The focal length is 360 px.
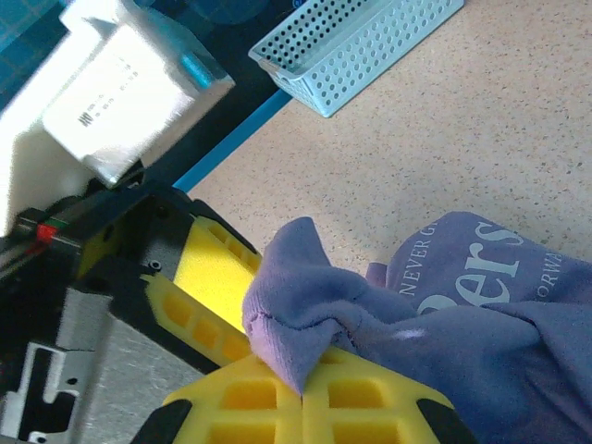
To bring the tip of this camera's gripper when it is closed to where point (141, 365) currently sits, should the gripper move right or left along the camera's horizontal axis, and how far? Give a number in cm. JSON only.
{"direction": "left", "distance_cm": 4.2}

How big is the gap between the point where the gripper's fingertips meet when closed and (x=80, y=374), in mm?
62

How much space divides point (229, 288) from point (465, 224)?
20.2cm

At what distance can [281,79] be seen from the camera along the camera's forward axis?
56.2 cm

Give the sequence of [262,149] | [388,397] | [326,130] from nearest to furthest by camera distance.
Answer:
[388,397], [326,130], [262,149]

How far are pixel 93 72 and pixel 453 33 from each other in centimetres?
54.8

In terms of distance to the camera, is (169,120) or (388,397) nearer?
(388,397)

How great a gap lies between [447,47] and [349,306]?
517 millimetres

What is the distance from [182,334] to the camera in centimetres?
10.1

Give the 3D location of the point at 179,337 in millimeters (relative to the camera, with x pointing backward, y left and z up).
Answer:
(-99, 32, -31)

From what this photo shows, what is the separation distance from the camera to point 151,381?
95mm

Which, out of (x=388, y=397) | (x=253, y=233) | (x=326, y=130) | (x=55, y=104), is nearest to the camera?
(x=388, y=397)

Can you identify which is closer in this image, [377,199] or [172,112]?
[172,112]

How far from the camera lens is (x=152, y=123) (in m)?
0.094

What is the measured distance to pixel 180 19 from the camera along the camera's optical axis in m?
0.554

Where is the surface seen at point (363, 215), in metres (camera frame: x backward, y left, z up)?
(-0.401, -0.073, 0.012)

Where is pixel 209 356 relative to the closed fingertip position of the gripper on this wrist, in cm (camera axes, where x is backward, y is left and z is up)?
(-0.9, 2.6, -0.2)

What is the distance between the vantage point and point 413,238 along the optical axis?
28.7cm

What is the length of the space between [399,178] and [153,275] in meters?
0.342

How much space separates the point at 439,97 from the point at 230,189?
318 mm

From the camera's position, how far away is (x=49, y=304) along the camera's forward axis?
0.103 meters

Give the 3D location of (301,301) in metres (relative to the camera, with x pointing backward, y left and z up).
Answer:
(-0.086, -0.001, -0.018)

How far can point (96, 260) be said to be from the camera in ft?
0.369

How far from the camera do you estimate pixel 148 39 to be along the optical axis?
0.087m

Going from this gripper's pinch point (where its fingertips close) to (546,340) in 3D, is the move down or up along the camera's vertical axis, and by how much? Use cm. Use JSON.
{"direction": "down", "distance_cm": 2.7}

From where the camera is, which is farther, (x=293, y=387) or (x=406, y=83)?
(x=406, y=83)

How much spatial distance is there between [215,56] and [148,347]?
61.1cm
